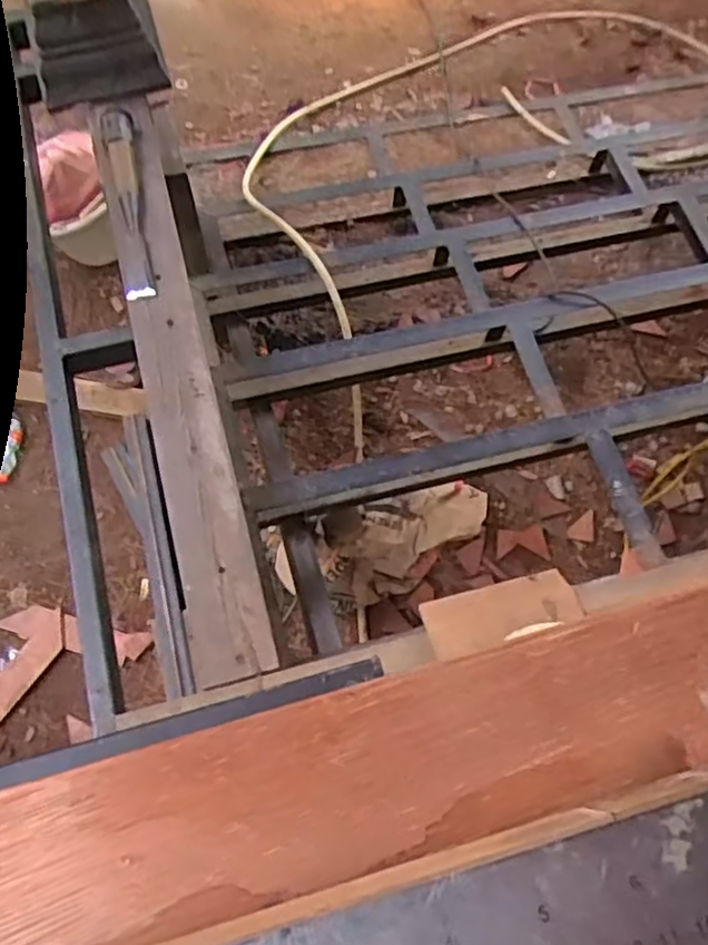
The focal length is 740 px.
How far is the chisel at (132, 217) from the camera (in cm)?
107.3
